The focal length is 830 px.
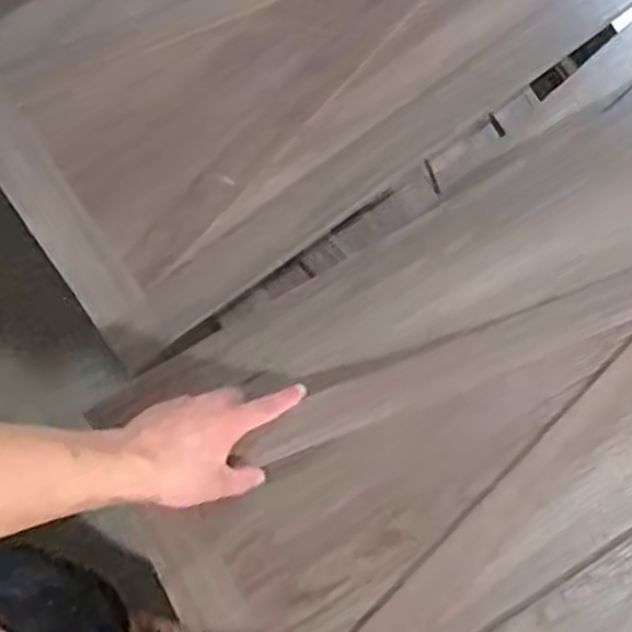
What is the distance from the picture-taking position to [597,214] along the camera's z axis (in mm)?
769

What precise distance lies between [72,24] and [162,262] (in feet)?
0.998

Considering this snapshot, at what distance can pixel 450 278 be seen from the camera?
30.83 inches

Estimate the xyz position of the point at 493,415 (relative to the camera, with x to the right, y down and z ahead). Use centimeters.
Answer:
(16.5, 8.9, 75.9)

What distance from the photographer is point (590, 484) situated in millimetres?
741

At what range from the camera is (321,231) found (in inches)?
32.26

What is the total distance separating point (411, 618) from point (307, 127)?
47.3cm

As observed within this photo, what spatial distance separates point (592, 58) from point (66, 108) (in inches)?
21.98

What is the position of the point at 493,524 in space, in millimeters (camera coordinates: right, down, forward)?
(161, 182, 752)

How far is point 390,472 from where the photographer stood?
76.5 cm

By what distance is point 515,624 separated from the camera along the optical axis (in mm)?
733

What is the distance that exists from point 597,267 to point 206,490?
400 mm

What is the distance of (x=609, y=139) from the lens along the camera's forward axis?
2.581 ft

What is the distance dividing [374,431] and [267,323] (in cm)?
13.7

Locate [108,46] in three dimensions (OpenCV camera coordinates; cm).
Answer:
(-22.5, -30.0, 91.9)

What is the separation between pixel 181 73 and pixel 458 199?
345 mm

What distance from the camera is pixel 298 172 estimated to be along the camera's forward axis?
2.731 ft

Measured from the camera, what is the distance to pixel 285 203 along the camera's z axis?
826 mm
